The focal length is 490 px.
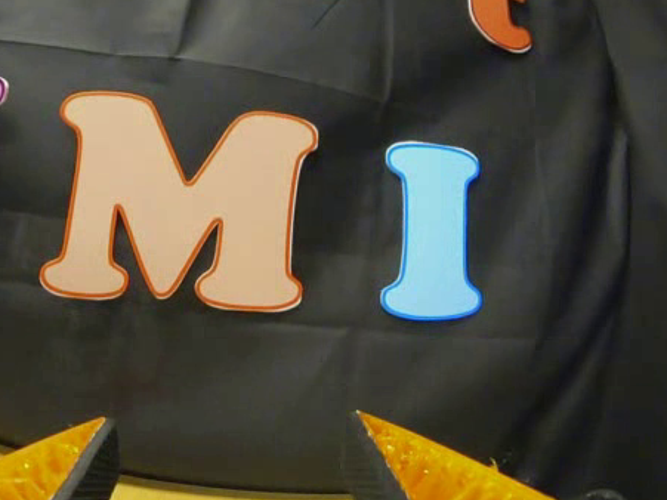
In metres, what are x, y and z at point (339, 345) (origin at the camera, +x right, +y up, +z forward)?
(0.012, -0.148, 0.641)

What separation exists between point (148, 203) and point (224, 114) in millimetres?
167

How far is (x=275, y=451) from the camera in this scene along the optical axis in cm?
62.1

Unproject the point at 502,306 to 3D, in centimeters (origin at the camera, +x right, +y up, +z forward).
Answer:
(27.5, -10.5, 72.9)

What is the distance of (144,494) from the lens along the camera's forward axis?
21.61 inches

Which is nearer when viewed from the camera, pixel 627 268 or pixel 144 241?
pixel 144 241

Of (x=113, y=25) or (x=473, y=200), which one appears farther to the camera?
(x=473, y=200)

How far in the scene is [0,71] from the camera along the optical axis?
48.8 centimetres

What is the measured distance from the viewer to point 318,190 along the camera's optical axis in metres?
0.638

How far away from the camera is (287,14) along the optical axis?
2.040ft

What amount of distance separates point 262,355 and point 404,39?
0.588 meters

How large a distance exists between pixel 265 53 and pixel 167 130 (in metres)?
0.189

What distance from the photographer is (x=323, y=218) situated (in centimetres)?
64.0

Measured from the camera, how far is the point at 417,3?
713mm

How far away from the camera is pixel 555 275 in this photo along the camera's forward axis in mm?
781

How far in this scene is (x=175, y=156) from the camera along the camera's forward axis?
1.863ft

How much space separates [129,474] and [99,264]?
0.368 metres

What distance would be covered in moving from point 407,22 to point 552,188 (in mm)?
413

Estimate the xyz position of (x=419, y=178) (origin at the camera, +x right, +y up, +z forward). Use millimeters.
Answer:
(130, 117, 687)

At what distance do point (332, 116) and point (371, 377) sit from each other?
420mm
